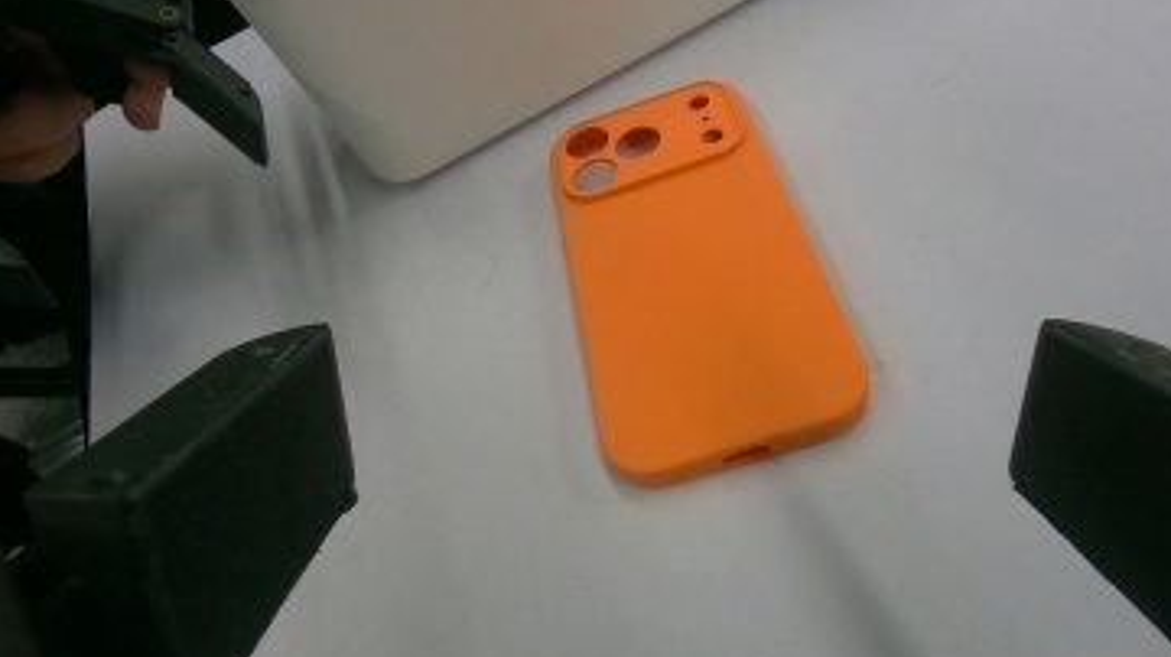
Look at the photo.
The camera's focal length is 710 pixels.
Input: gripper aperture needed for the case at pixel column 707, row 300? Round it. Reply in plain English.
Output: The case at pixel column 707, row 300 is approximately 7 cm in width.
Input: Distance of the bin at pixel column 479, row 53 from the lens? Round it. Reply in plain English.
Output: Measured from the camera, the bin at pixel column 479, row 53 is 26 cm away.
